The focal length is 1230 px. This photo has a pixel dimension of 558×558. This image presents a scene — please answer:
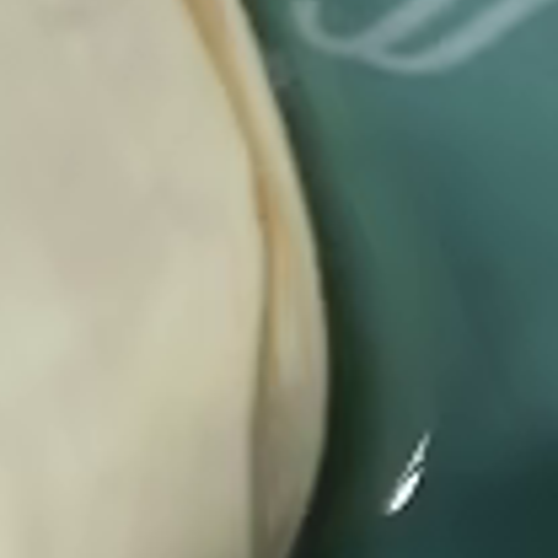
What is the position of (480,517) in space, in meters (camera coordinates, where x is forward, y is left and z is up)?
(0.146, -0.023, -0.028)

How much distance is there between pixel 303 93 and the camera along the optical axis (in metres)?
0.13

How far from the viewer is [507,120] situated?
4.79 inches

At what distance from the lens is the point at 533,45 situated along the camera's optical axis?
117 mm

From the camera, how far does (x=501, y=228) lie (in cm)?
12.7

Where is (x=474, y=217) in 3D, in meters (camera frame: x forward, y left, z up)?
(0.128, -0.019, 0.006)

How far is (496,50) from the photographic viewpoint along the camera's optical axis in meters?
0.12

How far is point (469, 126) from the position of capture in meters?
0.12

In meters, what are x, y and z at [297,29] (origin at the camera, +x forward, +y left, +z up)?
(0.129, -0.002, 0.025)

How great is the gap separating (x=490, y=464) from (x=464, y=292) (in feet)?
0.07

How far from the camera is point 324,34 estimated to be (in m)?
0.13

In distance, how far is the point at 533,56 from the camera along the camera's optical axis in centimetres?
11.8

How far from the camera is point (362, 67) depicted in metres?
0.13
